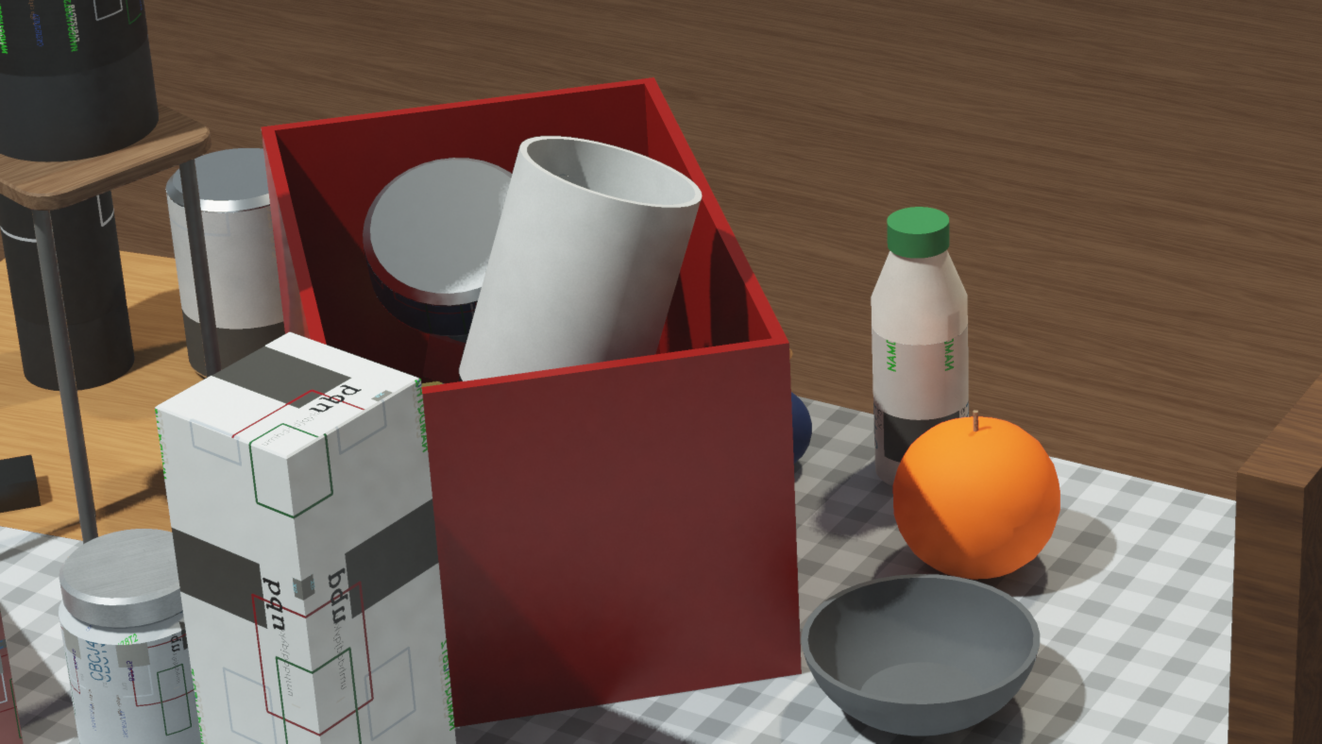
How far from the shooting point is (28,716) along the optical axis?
152.2 centimetres

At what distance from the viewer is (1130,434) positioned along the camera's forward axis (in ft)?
9.84

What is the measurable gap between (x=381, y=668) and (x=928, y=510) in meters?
0.31

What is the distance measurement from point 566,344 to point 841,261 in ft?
6.18

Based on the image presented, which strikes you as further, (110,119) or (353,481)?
(110,119)

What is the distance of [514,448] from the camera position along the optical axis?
1.44 m

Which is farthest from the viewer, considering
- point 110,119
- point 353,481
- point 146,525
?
point 146,525

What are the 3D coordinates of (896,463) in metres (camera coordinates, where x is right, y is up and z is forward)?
(0.116, -0.045, 1.655)

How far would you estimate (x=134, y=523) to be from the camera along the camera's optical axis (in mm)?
1669

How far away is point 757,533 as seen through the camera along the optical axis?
1481 mm

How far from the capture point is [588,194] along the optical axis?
4.731ft

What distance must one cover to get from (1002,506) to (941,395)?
0.11 metres

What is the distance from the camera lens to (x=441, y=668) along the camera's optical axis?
1397mm

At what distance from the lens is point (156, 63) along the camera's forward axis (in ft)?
12.70

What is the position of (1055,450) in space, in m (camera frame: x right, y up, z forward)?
(0.351, -0.070, 2.979)

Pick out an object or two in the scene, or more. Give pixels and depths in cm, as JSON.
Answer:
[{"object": "mug", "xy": [580, 259], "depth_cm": 145.1}, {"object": "jar", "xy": [127, 641], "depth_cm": 140.3}]

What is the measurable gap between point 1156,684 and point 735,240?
27.6 centimetres

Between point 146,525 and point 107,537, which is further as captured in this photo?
point 146,525
